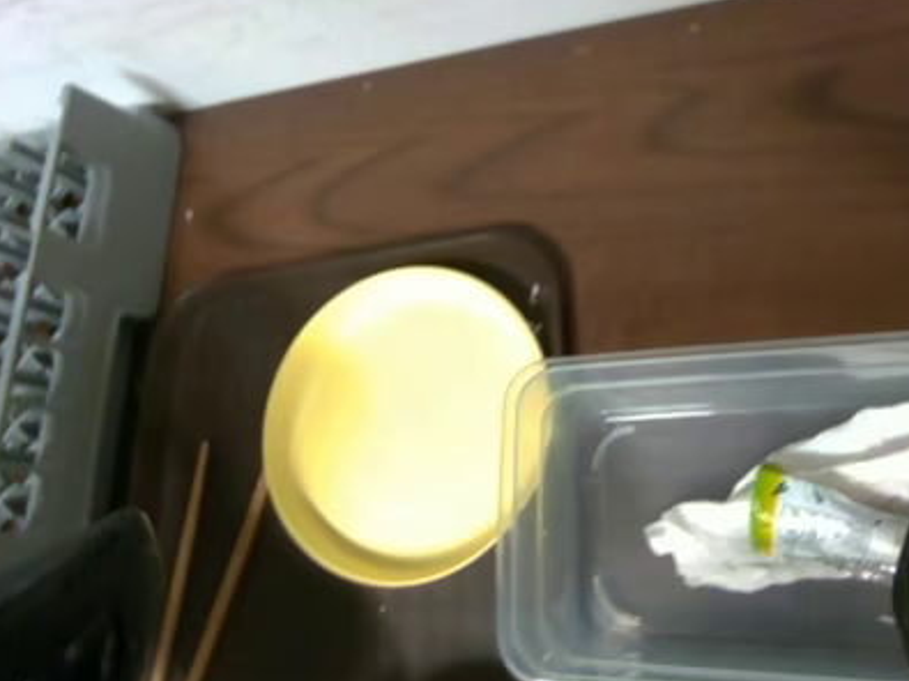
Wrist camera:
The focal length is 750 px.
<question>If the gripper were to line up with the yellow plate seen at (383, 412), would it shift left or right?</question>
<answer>left</answer>
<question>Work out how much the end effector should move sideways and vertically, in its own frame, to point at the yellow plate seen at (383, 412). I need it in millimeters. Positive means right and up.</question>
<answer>-85, -180</answer>
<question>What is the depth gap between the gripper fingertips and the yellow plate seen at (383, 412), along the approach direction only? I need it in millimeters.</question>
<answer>318</answer>
